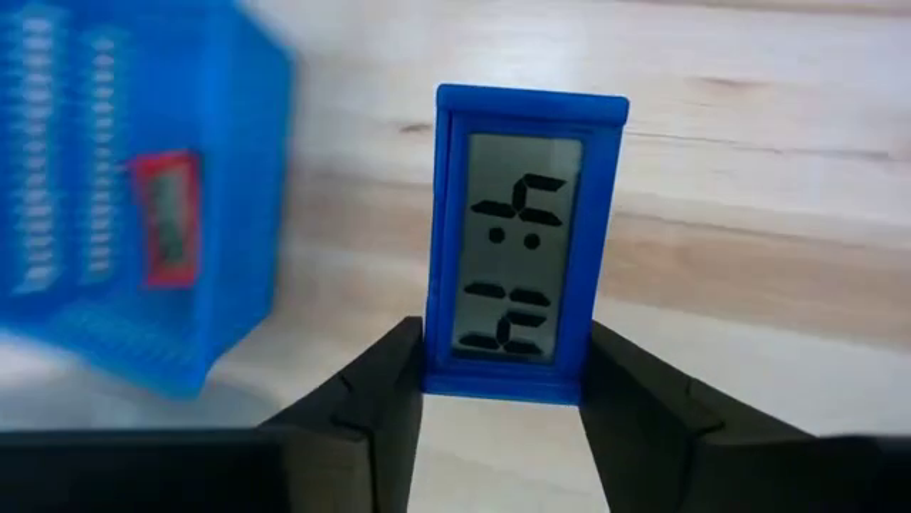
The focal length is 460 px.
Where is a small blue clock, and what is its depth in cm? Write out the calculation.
Position in the image: (527, 141)
Edges: (510, 398), (533, 91)
Apparent size = √((533 − 510)² + (398 − 91)²) = 308 px
Actual size ≈ 5.9 cm
Depth = focal length × actual size / apparent size = 460 × 5.9 / 308 = 8.8 cm
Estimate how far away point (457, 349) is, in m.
0.094
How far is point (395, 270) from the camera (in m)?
0.208
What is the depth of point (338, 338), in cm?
21.9
